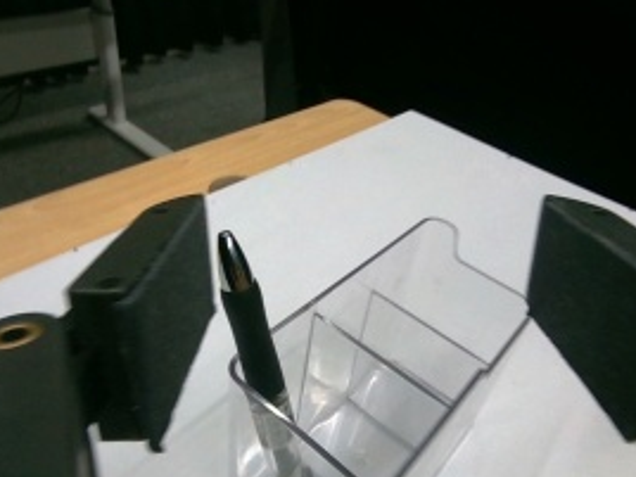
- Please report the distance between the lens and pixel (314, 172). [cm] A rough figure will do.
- 46 centimetres.
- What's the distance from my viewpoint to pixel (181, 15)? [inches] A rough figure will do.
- 91 inches.
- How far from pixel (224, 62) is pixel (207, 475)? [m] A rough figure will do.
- 2.44 metres.
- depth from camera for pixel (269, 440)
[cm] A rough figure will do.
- 16 centimetres.
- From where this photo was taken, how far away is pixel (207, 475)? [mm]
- 232 millimetres.
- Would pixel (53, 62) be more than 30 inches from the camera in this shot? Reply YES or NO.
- YES.
